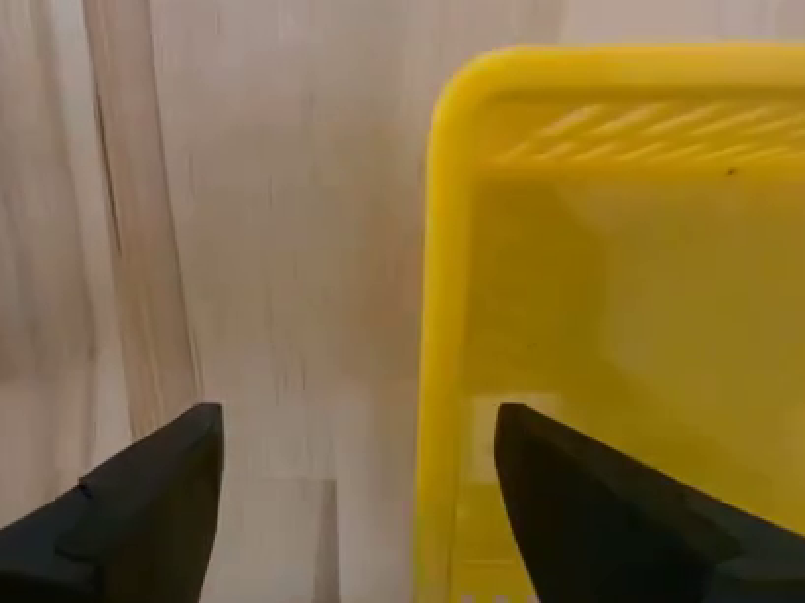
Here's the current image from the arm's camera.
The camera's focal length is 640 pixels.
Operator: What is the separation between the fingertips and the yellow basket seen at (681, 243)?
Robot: roughly 8.0 cm
